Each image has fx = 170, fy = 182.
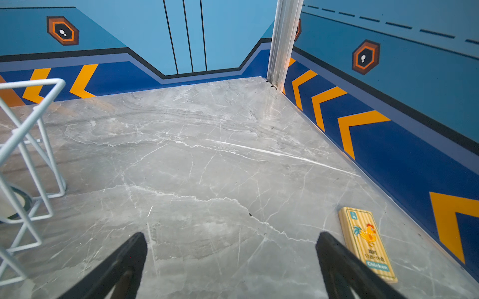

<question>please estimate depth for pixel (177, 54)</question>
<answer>39.4 cm</answer>
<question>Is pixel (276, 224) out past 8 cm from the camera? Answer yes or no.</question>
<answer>Yes</answer>
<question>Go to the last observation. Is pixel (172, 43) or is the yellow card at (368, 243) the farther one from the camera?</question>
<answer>Pixel (172, 43)</answer>
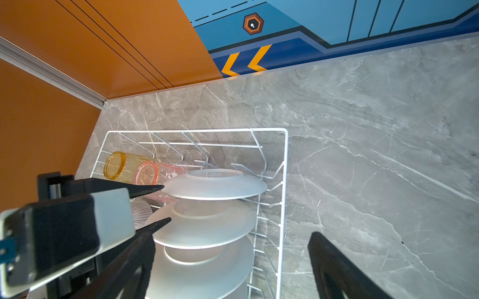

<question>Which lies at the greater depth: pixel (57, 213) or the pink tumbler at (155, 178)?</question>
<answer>The pink tumbler at (155, 178)</answer>
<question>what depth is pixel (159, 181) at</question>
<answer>32.4 cm</answer>
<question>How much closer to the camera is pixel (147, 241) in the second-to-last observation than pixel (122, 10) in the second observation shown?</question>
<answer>20.9 cm</answer>
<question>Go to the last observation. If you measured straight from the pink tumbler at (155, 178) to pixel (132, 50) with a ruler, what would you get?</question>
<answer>37.9 cm</answer>
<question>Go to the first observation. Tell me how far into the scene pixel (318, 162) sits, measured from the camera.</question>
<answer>25.0 cm</answer>
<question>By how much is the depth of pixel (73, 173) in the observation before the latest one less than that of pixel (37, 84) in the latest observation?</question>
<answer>35.7 cm</answer>
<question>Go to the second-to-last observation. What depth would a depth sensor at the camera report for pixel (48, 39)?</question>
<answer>31.0 cm</answer>
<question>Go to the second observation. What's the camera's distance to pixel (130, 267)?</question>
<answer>7.1 cm</answer>
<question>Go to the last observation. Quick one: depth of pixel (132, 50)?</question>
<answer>48.0 cm</answer>
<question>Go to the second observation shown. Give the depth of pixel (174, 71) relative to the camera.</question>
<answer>53.4 cm</answer>
